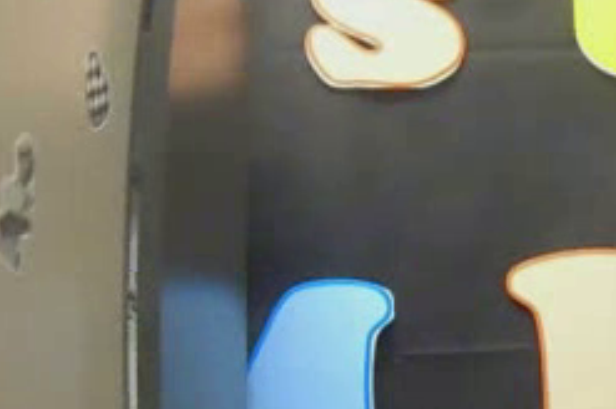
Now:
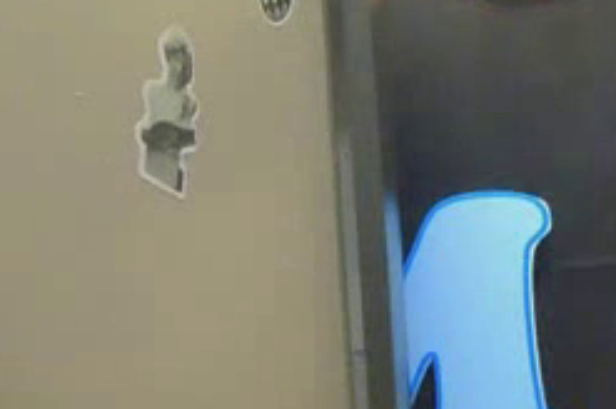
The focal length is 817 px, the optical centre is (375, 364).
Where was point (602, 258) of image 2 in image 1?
[444, 346]
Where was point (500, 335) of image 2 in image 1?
out of view
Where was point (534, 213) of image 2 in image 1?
[379, 302]
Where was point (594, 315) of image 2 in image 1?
[434, 400]
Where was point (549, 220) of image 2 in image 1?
[393, 309]
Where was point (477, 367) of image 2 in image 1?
out of view
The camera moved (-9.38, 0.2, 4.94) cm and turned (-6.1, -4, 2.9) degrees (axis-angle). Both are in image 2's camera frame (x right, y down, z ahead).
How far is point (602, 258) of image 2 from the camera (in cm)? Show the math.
In image 1: (444, 346)
Lens distortion: too large to triangulate
Depth ≈ 74.4 cm
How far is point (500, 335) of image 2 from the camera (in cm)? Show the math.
In image 1: out of view, so can't triangulate
Depth ≈ 76.1 cm
